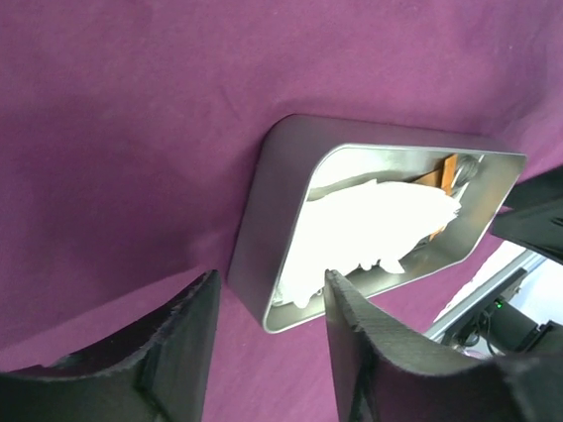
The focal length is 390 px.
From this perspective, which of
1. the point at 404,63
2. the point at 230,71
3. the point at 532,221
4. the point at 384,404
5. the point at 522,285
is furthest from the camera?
the point at 522,285

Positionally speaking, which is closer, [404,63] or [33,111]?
[33,111]

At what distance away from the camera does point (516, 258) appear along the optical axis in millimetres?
563

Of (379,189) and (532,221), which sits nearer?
(379,189)

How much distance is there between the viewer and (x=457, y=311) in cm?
49.1

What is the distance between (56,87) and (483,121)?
0.780 ft

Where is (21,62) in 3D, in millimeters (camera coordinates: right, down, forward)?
(-60, -34, 90)

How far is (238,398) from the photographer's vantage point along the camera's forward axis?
0.786 feet

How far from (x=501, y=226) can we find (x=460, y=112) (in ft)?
0.248

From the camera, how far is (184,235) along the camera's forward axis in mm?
145

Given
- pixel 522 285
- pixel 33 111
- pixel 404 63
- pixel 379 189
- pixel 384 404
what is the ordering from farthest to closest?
pixel 522 285 > pixel 379 189 > pixel 404 63 > pixel 33 111 > pixel 384 404

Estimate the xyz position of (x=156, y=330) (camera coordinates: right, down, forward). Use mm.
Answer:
(-28, 27, 88)

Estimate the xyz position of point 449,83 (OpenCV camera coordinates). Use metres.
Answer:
(0.088, -0.066, 0.197)

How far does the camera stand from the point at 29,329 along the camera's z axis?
127 millimetres

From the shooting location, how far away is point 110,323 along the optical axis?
5.75 inches

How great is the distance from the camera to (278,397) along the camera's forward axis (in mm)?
276

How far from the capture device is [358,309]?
0.100 m

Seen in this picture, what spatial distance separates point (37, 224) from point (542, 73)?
0.308m

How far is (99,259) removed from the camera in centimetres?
12.9

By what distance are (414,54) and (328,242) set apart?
9.3 centimetres

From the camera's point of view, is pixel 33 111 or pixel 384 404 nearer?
pixel 384 404

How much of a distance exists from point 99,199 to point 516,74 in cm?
25.0

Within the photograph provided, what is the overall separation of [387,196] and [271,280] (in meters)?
0.086
